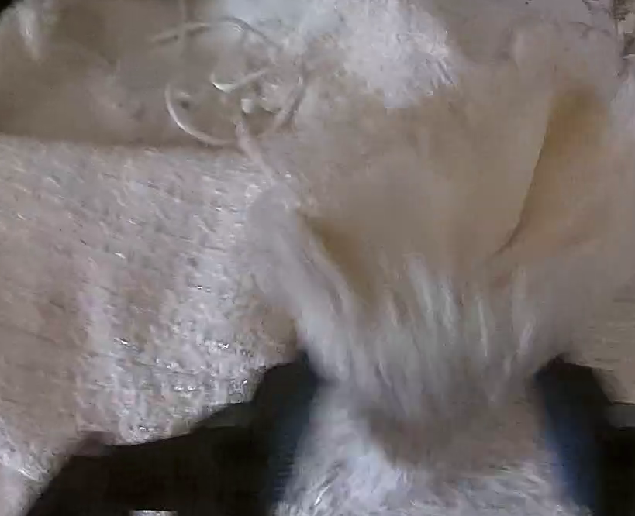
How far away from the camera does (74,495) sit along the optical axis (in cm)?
6.5

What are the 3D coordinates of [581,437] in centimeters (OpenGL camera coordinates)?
(4.4, -3.3, -7.0)

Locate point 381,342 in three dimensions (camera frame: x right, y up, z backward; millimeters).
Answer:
(15, -20, -112)

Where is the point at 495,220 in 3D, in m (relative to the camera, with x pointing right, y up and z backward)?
(0.046, 0.009, -0.118)

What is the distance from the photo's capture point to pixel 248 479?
77mm

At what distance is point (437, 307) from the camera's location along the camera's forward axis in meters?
0.111

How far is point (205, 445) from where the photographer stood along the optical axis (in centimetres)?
7.7

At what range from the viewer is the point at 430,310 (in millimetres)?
111

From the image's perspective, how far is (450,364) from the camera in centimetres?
11.2

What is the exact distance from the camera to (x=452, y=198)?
0.395 ft

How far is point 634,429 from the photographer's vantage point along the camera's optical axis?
0.064 metres

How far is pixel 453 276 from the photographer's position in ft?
0.368
